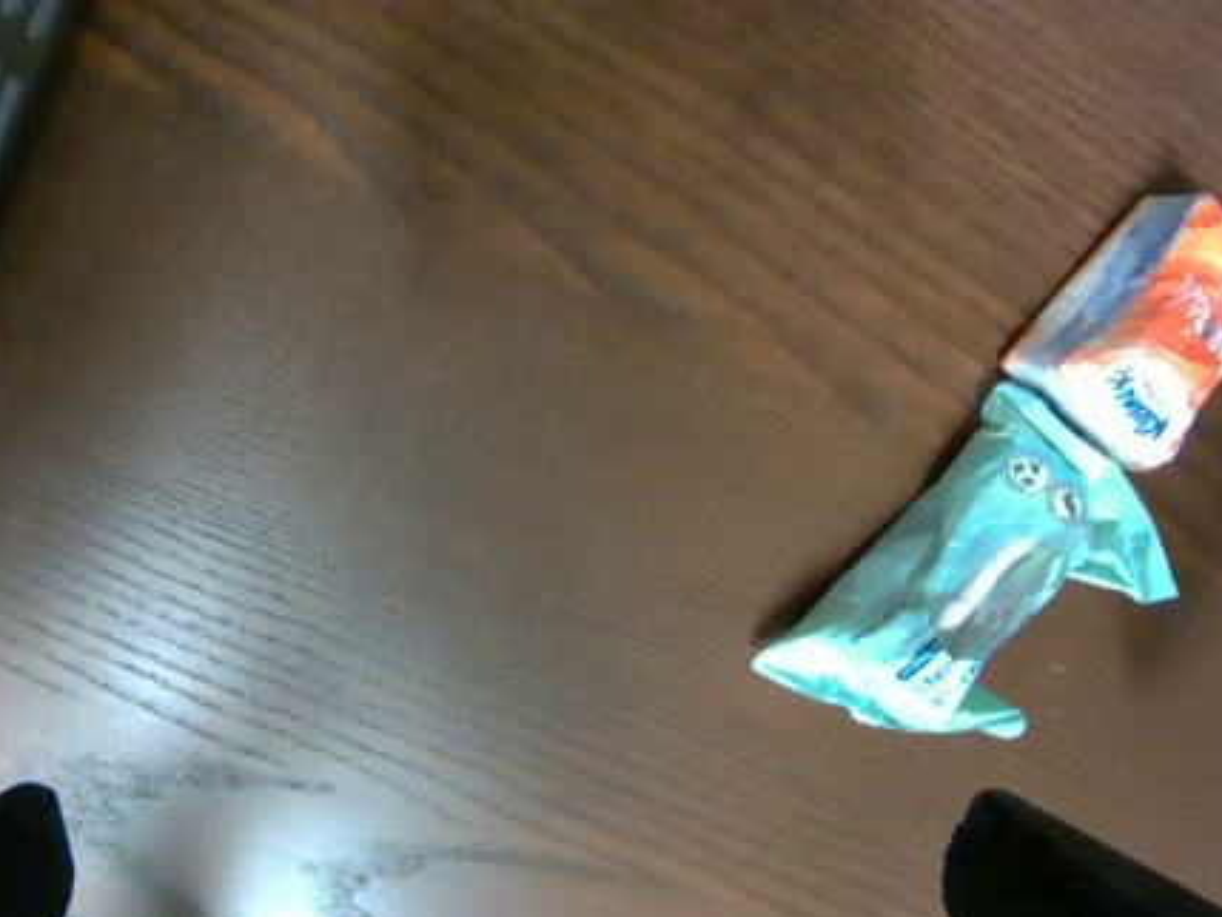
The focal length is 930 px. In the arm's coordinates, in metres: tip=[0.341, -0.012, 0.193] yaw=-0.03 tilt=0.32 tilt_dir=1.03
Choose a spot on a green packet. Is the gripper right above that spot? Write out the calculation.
Green packet: pixel (1029, 516)
Going straight down, the gripper lands at: (396, 507)
Offset right in the image ≈ 0.190 m
Offset up in the image ≈ 0.002 m
Image right, in the arm's axes = (cos(yaw), sin(yaw)) = (cos(-0.03), sin(-0.03)) = (1.000, -0.030)
Image up, in the arm's axes = (-sin(yaw), cos(yaw)) = (0.030, 1.000)
Move = offset right × image right + offset up × image up = 0.190 × (1.000, -0.030) + 0.002 × (0.030, 1.000) = (0.190, -0.004) m
Goal = tip + move = (0.341, -0.012) + (0.190, -0.004) = (0.531, -0.016) m
Distance to move = √(0.190² + (-0.004)²) = 0.190 m
Lined up (within 0.02 m)? 0.190 ≥ 0.02, so no
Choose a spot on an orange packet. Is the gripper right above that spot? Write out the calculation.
Orange packet: pixel (1175, 297)
Going straight down, the gripper lands at: (396, 507)
Offset right in the image ≈ 0.234 m
Offset up in the image ≈ 0.068 m
Image right, in the arm's axes = (cos(yaw), sin(yaw)) = (cos(-0.03), sin(-0.03)) = (1.000, -0.030)
Image up, in the arm's axes = (-sin(yaw), cos(yaw)) = (0.030, 1.000)
Move = offset right × image right + offset up × image up = 0.234 × (1.000, -0.030) + 0.068 × (0.030, 1.000) = (0.236, 0.061) m
Goal = tip + move = (0.341, -0.012) + (0.236, 0.061) = (0.577, 0.049) m
Distance to move = √(0.236² + 0.061²) = 0.244 m
Lined up (within 0.02 m)? 0.244 ≥ 0.02, so no
